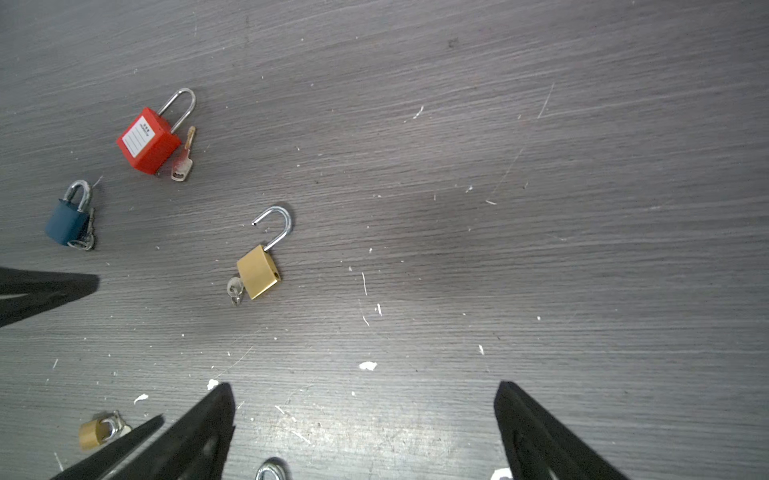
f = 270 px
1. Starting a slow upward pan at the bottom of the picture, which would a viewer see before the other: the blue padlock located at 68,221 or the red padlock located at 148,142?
the blue padlock
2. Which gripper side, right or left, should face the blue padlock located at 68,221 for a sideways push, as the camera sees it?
left
